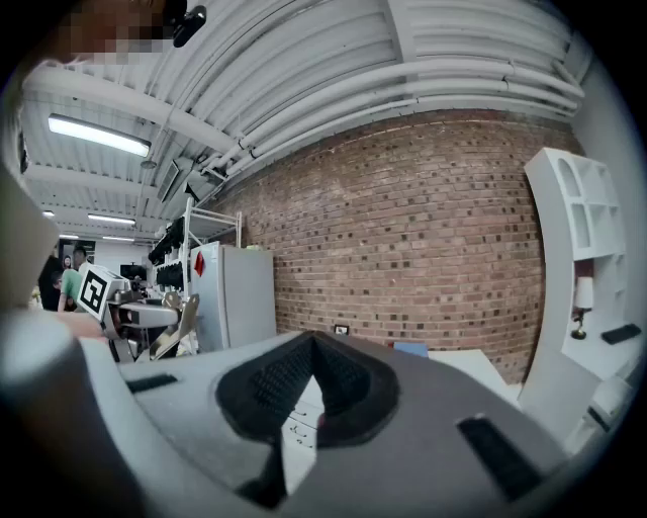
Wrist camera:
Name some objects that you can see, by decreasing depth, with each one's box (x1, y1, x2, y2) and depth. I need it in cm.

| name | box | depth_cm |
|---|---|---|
| white metal rack | [152, 197, 242, 300] | 147.4 |
| small black picture frame | [334, 325, 350, 336] | 107.9 |
| white refrigerator | [190, 243, 277, 352] | 96.5 |

